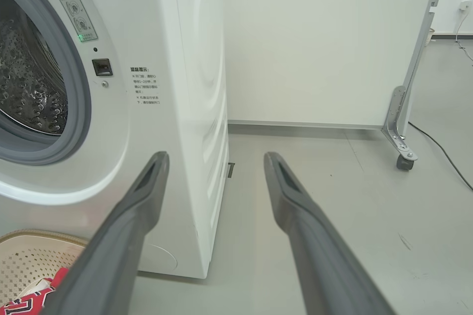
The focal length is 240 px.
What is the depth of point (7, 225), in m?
0.495
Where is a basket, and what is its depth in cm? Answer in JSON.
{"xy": [27, 254], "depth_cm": 49.0}
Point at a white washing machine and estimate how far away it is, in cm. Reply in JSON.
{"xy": [58, 57], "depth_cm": 28.8}
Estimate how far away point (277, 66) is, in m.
0.794
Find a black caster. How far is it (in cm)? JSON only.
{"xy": [403, 164], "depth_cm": 75.0}
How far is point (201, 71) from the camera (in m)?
0.403
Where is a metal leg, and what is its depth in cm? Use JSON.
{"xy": [391, 127], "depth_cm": 83.6}
